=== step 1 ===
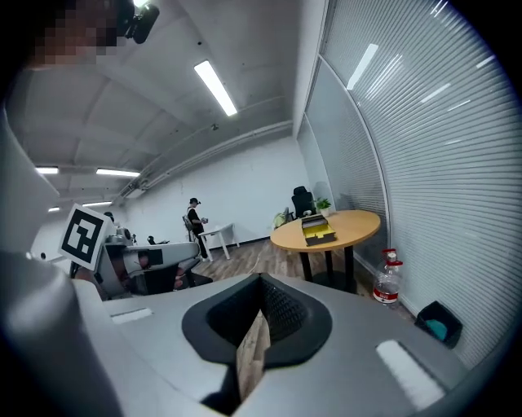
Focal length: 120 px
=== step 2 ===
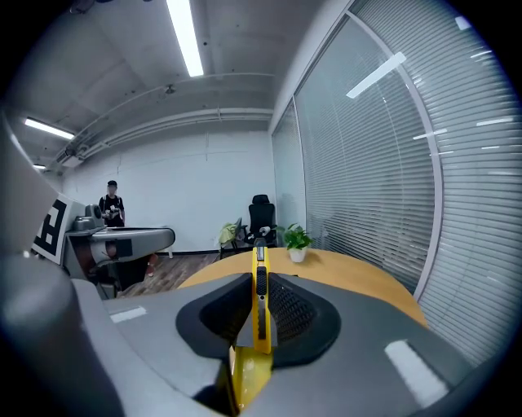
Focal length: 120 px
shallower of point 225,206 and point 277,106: Point 277,106
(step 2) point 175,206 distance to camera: 2.26 m
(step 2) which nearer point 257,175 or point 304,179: Point 304,179
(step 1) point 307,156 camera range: 2.41 m
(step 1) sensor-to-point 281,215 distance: 2.85 m
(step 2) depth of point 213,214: 2.40 m
